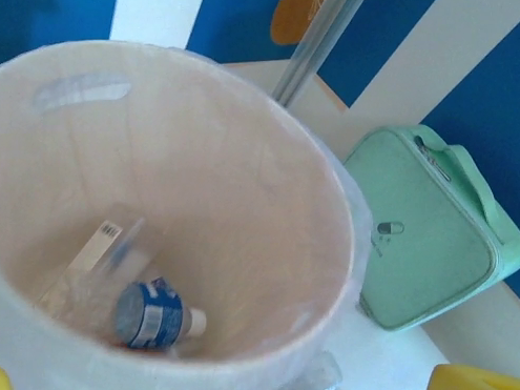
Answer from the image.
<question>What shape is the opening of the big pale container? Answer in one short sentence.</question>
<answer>The opening is round.</answer>
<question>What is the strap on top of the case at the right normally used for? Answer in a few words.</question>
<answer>Carrying the case by hand</answer>
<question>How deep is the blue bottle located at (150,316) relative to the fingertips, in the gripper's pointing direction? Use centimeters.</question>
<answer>Approx. 24.6 centimeters.</answer>
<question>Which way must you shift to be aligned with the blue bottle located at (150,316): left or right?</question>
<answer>I'm going with left.</answer>
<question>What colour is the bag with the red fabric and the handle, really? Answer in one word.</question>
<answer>Green</answer>
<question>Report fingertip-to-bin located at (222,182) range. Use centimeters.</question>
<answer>About 32.8 centimeters.</answer>
